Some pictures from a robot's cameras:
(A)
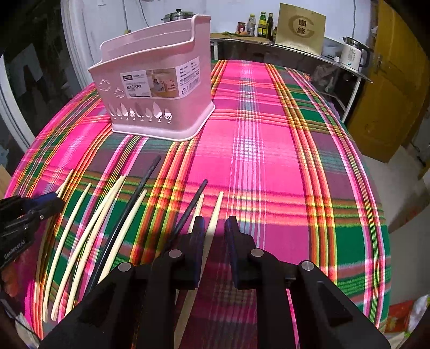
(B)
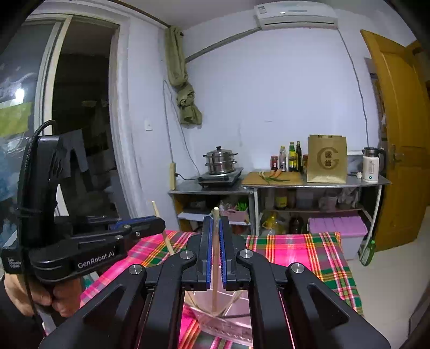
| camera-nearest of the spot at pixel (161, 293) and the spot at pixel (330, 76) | The spot at pixel (161, 293). |
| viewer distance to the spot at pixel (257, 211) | 119.3cm. |
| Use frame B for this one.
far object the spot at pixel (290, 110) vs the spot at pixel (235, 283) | The spot at pixel (290, 110). |
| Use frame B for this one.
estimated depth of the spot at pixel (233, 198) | 129.0cm. |
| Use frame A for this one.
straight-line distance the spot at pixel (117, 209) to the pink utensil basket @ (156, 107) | 11.3cm. |
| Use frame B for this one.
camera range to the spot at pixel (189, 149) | 168.0cm. |
